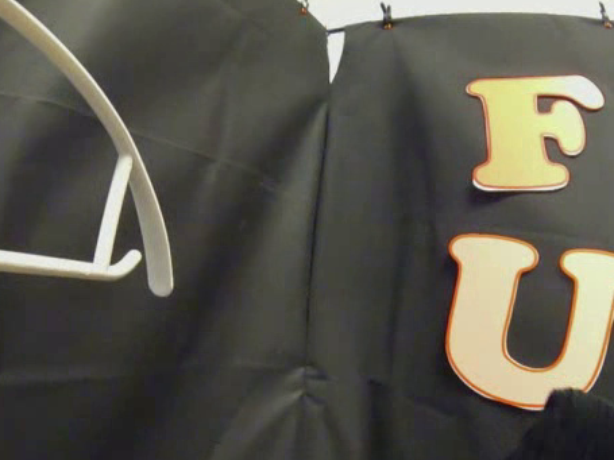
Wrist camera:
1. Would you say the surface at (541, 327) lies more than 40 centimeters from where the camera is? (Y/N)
Y
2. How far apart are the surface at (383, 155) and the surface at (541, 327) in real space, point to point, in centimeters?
55.5 centimeters
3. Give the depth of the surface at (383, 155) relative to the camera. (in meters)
0.999 meters
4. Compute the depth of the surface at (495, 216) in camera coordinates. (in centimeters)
78.9 centimeters
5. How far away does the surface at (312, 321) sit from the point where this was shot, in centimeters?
96.5 centimeters
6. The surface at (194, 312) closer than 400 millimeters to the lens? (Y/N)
N
